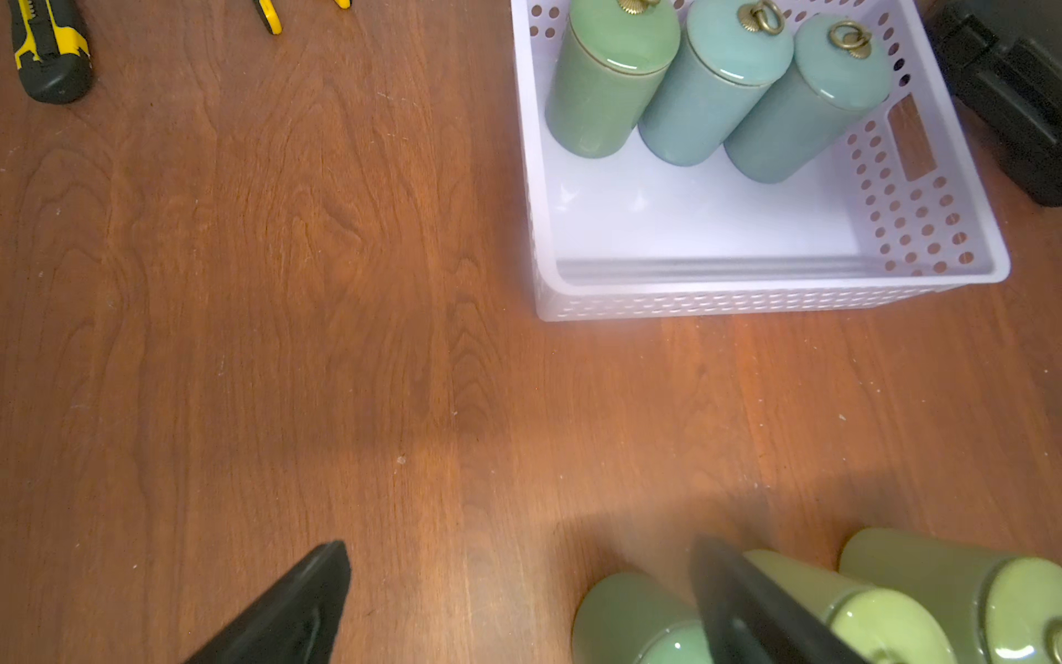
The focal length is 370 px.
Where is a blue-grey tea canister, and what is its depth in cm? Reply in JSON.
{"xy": [835, 84], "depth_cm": 26.3}
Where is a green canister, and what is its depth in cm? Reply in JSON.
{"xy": [875, 618], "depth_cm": 18.4}
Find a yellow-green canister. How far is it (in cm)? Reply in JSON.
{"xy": [621, 35], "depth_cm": 24.2}
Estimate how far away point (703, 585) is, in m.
0.091
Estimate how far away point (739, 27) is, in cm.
25.4
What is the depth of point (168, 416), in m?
0.234
